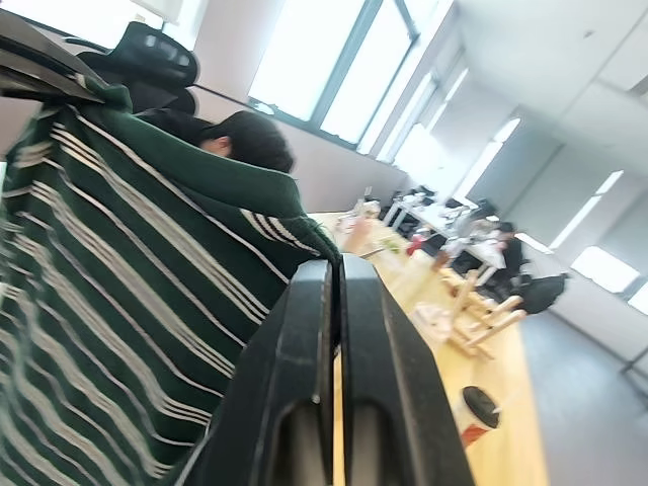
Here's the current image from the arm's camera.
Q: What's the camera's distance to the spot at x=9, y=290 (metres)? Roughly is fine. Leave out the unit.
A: 0.19
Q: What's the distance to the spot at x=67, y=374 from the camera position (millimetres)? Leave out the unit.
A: 181
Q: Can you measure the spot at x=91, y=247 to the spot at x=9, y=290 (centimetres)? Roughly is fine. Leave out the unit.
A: 8
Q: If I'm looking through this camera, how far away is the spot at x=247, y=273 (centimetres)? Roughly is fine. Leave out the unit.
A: 13
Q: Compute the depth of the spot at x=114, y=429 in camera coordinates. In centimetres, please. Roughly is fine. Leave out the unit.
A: 18
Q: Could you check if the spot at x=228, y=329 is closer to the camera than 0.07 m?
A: No.
